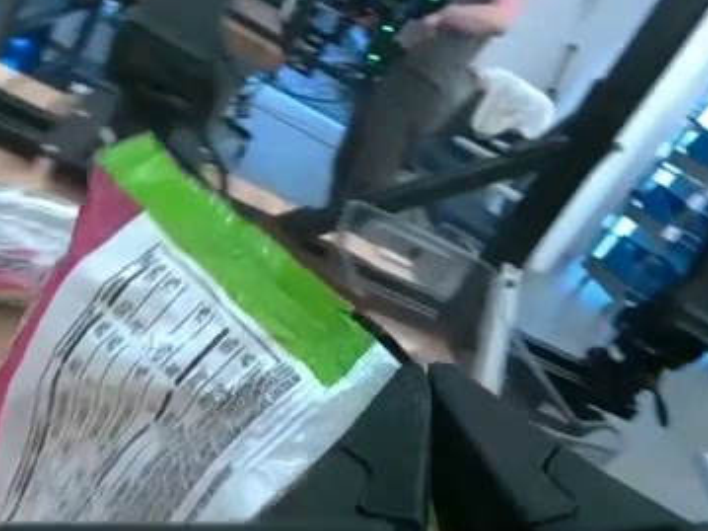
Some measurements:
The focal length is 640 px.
depth of point x=288, y=172 - 3344 mm
camera range to point x=574, y=83 - 4011 mm
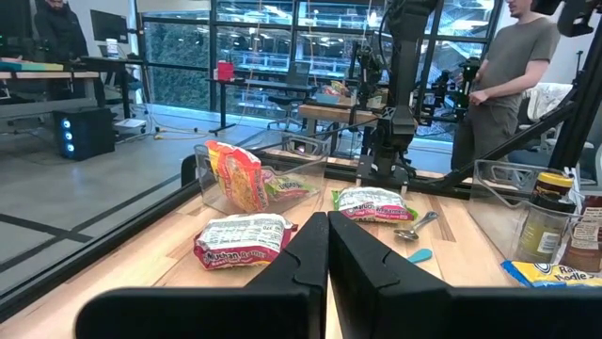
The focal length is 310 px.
depth of point x=27, y=199 - 2349 mm
camera range to point x=178, y=239 - 456 mm
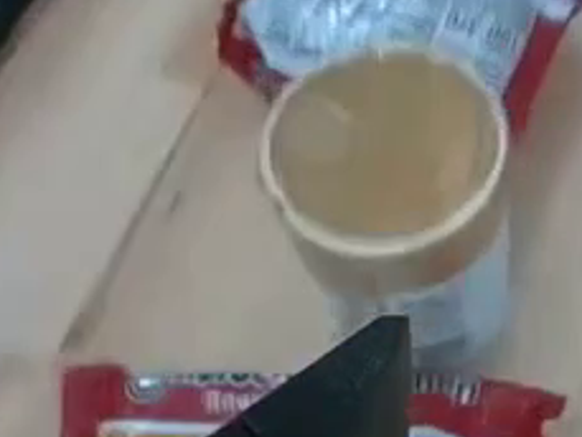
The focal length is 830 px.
depth of point x=171, y=344 - 305 mm
camera range to point x=97, y=156 - 348 mm
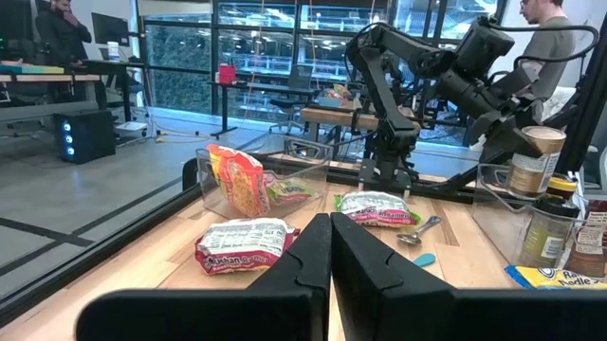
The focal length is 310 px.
depth of point x=311, y=78 - 4342 mm
camera range to point x=109, y=180 - 2874 mm
